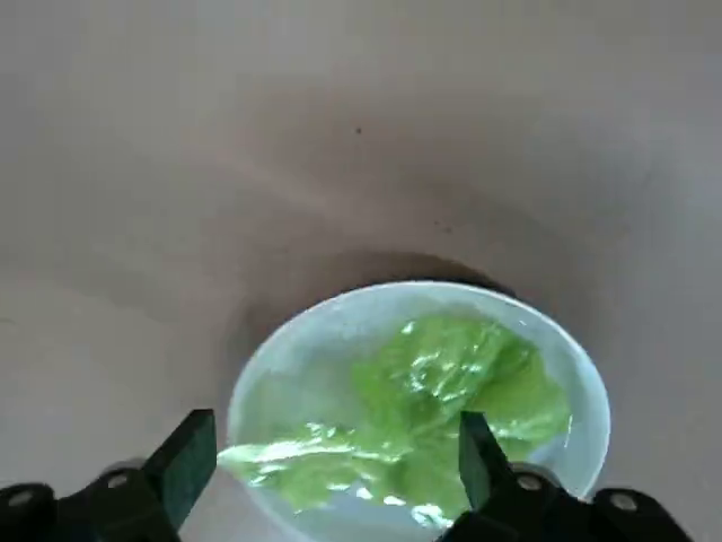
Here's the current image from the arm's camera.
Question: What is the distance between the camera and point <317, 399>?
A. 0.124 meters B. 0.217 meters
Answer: B

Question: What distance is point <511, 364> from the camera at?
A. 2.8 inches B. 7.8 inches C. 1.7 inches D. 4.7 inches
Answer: B

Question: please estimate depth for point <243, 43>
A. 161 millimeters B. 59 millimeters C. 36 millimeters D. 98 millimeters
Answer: A

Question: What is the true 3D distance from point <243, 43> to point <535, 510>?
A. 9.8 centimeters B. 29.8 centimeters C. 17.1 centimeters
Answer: C

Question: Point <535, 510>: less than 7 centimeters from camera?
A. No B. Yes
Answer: A

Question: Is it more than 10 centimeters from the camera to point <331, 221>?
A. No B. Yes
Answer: B

